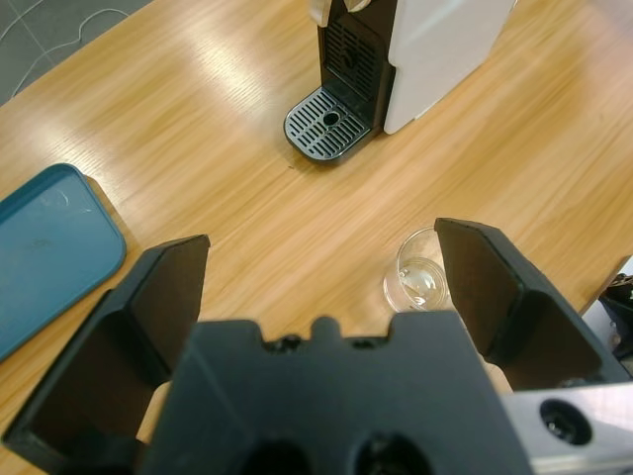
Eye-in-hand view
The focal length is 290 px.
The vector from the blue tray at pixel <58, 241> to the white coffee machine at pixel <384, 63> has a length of 395 millimeters.
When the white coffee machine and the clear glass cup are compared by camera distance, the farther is the clear glass cup.
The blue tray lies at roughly 334 millimeters from the camera.
